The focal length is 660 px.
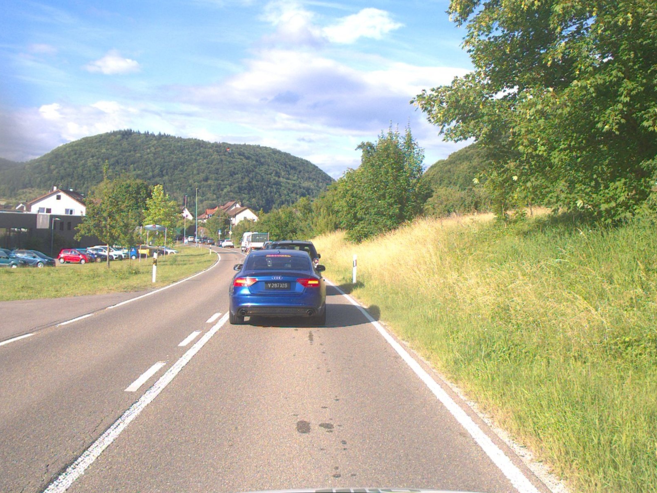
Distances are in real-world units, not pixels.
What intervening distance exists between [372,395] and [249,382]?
1.39 m

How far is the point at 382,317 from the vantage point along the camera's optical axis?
560 inches

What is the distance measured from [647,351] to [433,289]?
9101 millimetres

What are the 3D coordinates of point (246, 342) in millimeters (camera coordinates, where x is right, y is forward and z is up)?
(-1264, 10211, -1413)

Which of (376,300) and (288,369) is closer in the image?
(288,369)

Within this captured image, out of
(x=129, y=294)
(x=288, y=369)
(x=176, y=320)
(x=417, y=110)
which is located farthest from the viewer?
(x=129, y=294)

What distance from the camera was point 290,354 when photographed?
9214 millimetres

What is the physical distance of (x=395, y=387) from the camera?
714 centimetres

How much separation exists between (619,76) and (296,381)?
28.6ft

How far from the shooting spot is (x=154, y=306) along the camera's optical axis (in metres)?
15.8

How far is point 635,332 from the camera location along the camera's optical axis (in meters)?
8.31

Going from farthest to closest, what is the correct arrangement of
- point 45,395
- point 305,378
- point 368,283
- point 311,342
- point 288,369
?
point 368,283, point 311,342, point 288,369, point 305,378, point 45,395

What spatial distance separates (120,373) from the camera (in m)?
7.73

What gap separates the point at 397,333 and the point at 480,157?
7.99m

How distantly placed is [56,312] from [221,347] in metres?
6.84

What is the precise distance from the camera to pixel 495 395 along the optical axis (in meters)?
6.58

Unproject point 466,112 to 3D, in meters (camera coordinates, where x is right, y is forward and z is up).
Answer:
(3.49, 16.77, 3.24)

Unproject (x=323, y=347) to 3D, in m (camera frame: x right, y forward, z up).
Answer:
(-0.08, 9.78, -1.42)

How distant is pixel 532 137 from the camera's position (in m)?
13.9

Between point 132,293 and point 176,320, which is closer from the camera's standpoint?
point 176,320

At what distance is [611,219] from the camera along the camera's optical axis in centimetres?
1442

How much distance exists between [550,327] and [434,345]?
5.37ft

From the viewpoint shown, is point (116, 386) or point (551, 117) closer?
point (116, 386)
